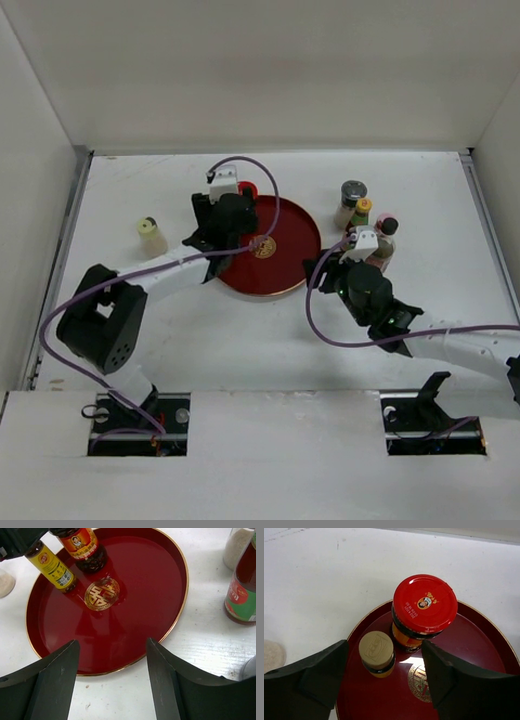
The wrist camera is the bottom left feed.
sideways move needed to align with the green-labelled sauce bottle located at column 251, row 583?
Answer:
right: 0.132 m
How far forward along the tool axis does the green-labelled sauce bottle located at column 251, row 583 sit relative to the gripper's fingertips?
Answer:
0.059 m
